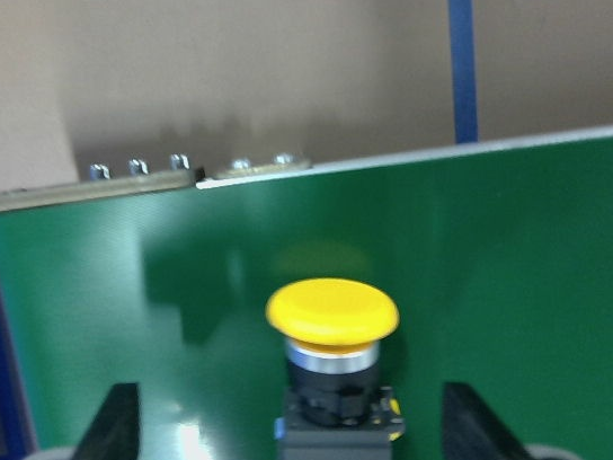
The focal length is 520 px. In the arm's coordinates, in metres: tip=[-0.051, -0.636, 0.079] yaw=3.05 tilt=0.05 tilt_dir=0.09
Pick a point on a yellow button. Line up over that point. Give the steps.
Yellow button: at (336, 313)
Going straight down, the gripper lands at: (295, 380)
Error right in the picture ≈ 0.014 m
Error up in the picture ≈ 0.022 m
Picture right, in the arm's axes = (cos(yaw), sin(yaw)) = (cos(3.05), sin(3.05)) = (-0.996, 0.091)
Picture up, in the arm's axes = (-sin(yaw), cos(yaw)) = (-0.091, -0.996)
Move = error right * picture right + error up * picture up = 0.014 * (-0.996, 0.091) + 0.022 * (-0.091, -0.996) = (-0.016, -0.021) m
Goal = tip + move = (-0.051, -0.636) + (-0.016, -0.021) = (-0.067, -0.657) m
Distance to move = sqrt((-0.016)^2 + (-0.021)^2) = 0.026 m
Lined up before the move (within 0.02 m)? 0.026 >= 0.02, so no
